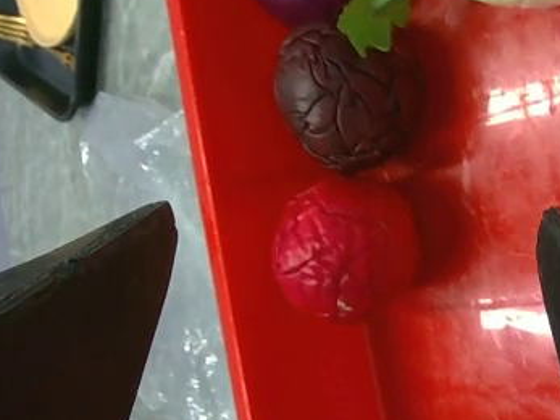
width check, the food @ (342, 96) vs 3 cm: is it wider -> Yes
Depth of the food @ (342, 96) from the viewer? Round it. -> About 0.26 m
